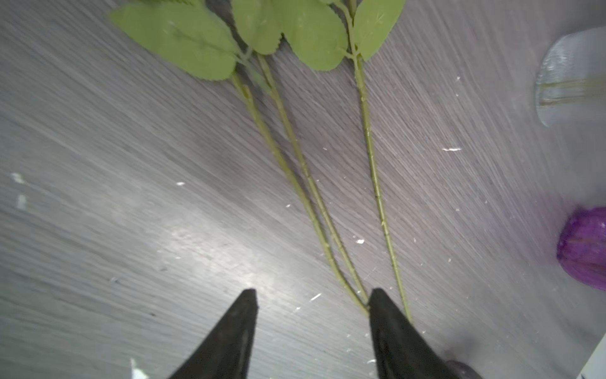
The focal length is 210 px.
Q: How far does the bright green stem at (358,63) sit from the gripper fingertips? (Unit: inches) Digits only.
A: 5.5
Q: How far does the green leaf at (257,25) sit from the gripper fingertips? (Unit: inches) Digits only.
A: 5.2
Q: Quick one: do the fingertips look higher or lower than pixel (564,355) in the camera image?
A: higher
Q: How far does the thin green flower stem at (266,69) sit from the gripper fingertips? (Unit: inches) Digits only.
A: 4.8
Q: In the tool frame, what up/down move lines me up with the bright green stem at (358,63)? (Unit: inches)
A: up by 3.5
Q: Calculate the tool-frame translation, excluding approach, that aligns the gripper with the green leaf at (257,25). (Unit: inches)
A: left by 1.0; up by 4.2
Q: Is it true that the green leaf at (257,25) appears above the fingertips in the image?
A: yes
